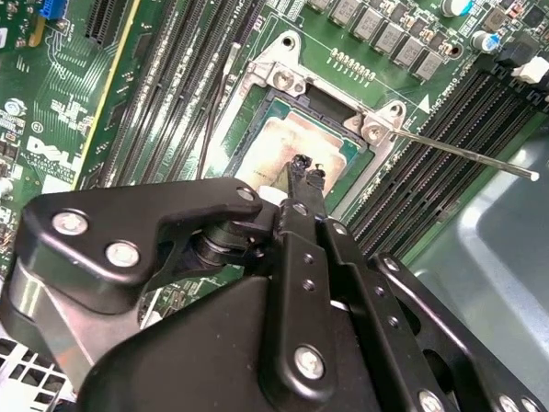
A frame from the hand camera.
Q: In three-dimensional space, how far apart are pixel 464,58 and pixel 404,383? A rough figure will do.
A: about 0.14 m
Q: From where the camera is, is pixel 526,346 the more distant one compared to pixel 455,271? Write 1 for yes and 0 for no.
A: 0
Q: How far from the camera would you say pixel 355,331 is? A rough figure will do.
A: about 0.09 m
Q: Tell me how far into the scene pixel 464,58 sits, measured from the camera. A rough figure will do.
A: about 0.15 m
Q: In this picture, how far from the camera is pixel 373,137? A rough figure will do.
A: about 0.16 m
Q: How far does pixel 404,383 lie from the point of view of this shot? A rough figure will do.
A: about 0.07 m
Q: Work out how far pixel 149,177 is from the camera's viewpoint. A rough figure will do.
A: about 0.18 m
